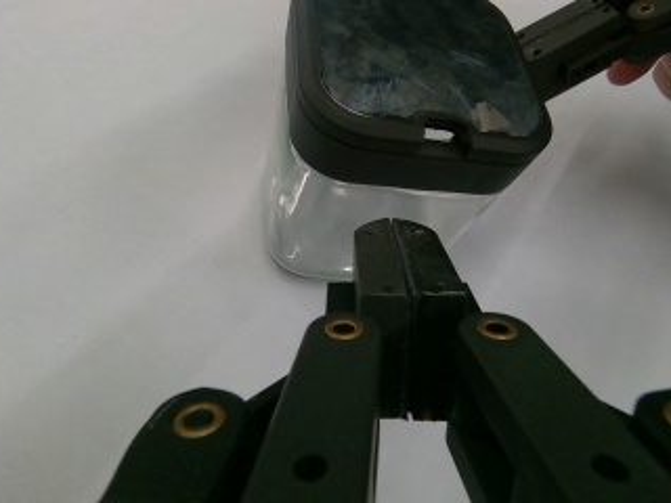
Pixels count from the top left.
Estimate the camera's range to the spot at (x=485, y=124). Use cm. From where the picture was taken, the spot at (x=485, y=124) is about 11.8 centimeters away.
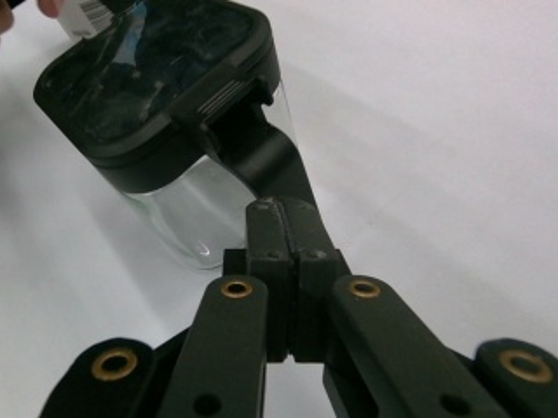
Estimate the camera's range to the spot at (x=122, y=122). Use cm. From where the picture was taken, the spot at (x=122, y=122) is about 11.0 centimeters away.
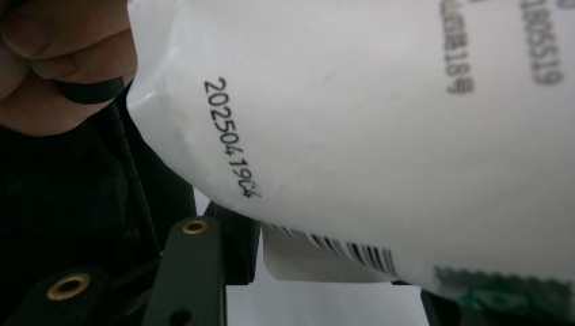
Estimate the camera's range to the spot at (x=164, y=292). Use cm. From where the picture was taken, the spot at (x=164, y=292) is about 6.4 centimeters away.
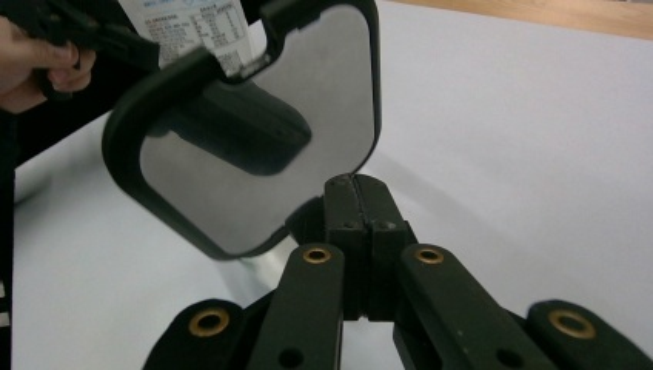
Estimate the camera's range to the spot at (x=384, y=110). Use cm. From where the picture was taken, the spot at (x=384, y=110) is about 29.3 centimeters away.
